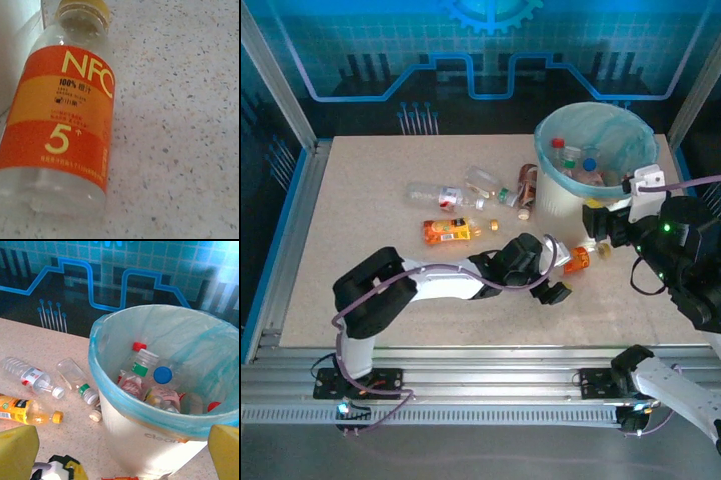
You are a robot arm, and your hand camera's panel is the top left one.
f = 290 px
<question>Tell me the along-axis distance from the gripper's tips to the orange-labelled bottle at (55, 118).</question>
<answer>approx. 5.1 cm</answer>
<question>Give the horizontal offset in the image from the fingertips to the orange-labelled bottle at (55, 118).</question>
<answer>3.1 cm left</answer>
